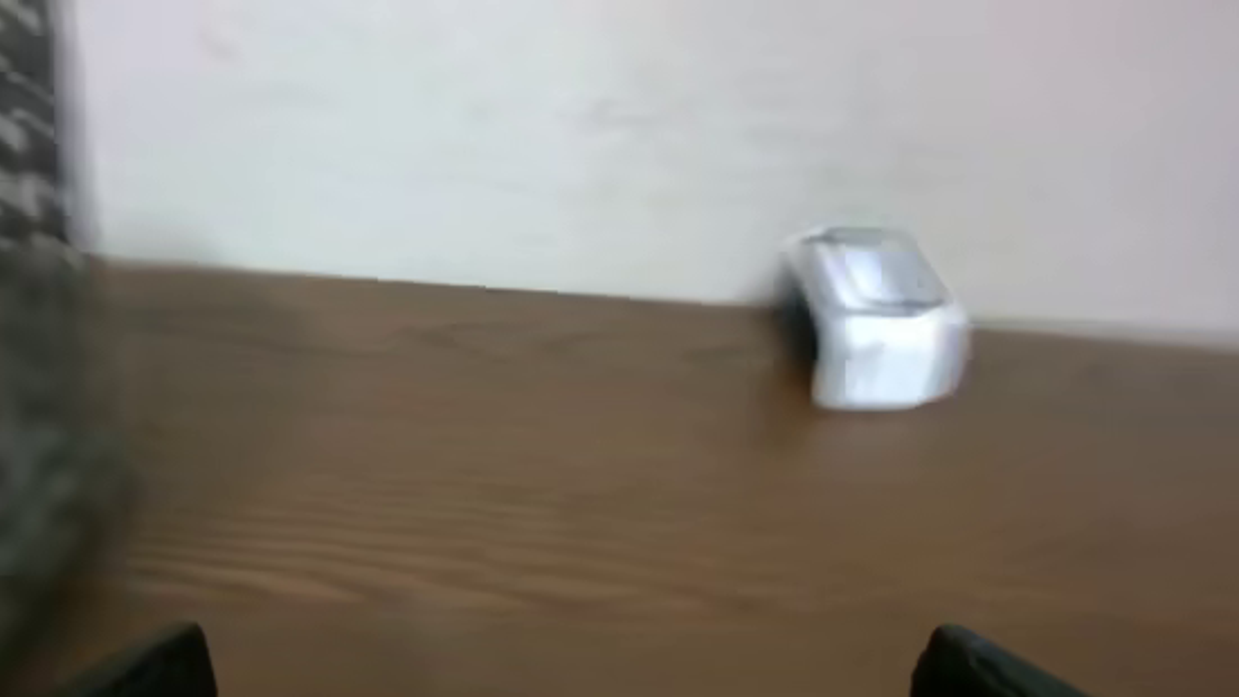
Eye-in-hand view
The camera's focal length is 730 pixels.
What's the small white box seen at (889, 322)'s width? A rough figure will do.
103 mm
